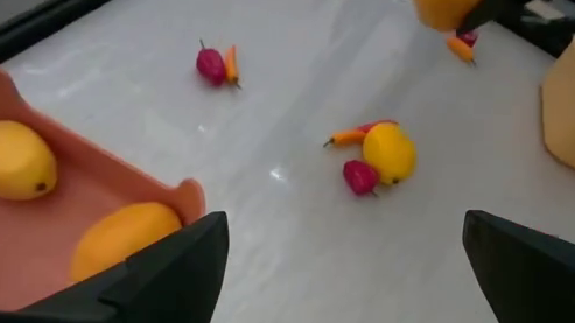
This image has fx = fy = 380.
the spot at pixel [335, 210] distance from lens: 36.7 centimeters
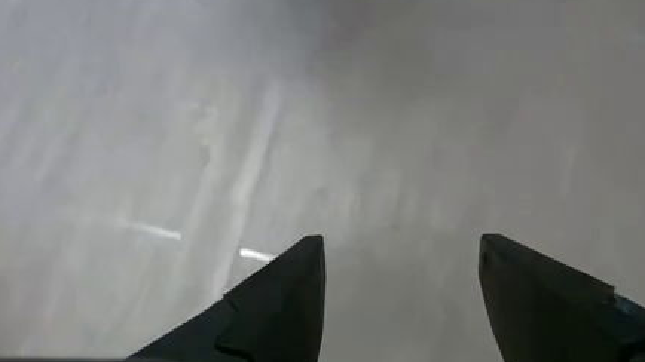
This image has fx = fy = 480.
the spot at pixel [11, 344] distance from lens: 21.9 centimeters
